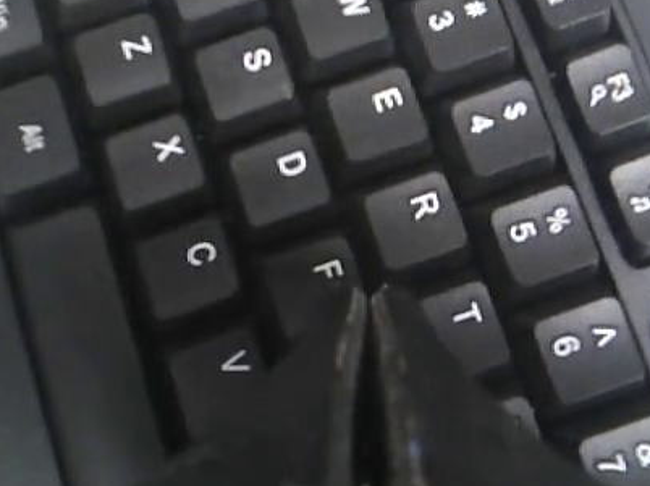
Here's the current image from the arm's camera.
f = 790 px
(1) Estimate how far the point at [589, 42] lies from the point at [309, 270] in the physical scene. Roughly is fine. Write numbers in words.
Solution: six centimetres
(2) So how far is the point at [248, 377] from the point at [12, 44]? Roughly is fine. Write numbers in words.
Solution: seven centimetres
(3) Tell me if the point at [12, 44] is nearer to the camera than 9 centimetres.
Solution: no
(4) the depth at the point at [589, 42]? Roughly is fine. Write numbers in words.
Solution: thirteen centimetres
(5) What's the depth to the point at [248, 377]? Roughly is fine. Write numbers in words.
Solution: thirteen centimetres
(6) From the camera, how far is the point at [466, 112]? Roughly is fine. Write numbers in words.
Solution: thirteen centimetres
